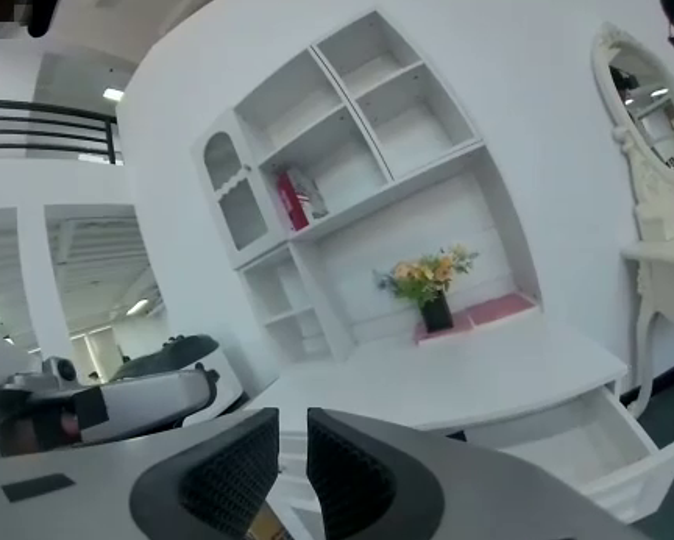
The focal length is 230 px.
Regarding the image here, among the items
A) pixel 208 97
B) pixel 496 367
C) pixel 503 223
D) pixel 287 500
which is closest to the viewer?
pixel 496 367

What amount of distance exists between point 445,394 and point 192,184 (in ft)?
5.32

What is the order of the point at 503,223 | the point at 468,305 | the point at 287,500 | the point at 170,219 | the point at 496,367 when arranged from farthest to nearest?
the point at 170,219
the point at 468,305
the point at 503,223
the point at 287,500
the point at 496,367

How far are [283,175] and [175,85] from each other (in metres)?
1.41

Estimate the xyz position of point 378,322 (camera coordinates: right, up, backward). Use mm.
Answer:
(181, -224, -1004)

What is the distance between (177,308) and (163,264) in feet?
1.16

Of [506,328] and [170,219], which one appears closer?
[506,328]

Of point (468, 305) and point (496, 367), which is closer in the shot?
point (496, 367)

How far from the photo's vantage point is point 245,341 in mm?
1287

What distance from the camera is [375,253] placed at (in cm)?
98.2

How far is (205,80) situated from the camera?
1.15 metres

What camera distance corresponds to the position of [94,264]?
2.05 m

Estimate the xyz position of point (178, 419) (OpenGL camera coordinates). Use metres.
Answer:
(-0.090, -0.086, -0.102)

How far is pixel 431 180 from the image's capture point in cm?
79.5

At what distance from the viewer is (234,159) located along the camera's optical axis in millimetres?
901

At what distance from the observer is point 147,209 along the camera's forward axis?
4.891 ft

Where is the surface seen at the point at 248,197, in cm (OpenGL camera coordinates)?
(-34.1, 29.2, -87.3)

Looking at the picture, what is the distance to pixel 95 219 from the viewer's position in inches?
56.98

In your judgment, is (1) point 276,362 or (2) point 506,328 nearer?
(2) point 506,328

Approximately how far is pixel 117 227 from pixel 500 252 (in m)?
2.97

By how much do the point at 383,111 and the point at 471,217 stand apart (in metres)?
0.52

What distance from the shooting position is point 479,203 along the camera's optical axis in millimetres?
827

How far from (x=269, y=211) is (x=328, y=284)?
1.257 feet
